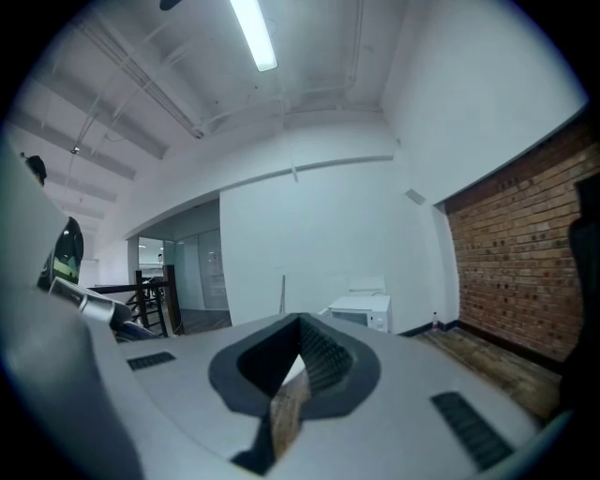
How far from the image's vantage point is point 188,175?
1.709 m

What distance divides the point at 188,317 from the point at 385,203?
4.730 m

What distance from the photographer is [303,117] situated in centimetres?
160.0

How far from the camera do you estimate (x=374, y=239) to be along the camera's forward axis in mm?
1374

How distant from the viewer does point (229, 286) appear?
1.483 meters

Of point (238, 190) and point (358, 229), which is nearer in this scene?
point (358, 229)

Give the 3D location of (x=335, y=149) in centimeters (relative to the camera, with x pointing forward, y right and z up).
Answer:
(149.2, 40.1, 109.0)

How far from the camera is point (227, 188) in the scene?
1639 mm

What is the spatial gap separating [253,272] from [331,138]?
72.89 inches

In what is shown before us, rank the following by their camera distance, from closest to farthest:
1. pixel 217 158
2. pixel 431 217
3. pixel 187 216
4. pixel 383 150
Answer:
pixel 431 217
pixel 383 150
pixel 217 158
pixel 187 216

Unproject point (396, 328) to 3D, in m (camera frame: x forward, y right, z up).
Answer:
(1.224, 1.029, -0.956)

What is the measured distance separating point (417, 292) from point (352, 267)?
81.8 centimetres

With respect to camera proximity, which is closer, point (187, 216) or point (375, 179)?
point (375, 179)

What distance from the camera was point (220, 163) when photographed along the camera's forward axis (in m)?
1.653

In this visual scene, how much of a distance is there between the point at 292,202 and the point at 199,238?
11.297 feet

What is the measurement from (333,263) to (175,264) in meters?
4.816

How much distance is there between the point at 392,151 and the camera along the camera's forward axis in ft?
4.644

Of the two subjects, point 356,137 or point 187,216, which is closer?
point 356,137

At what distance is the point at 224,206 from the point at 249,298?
1.146 m

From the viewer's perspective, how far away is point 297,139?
156.4 cm

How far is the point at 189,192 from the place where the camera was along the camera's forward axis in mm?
1663

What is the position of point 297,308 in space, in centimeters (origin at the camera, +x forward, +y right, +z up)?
(137.1, -4.0, -70.1)

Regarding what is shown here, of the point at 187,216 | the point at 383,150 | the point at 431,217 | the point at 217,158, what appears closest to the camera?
the point at 431,217
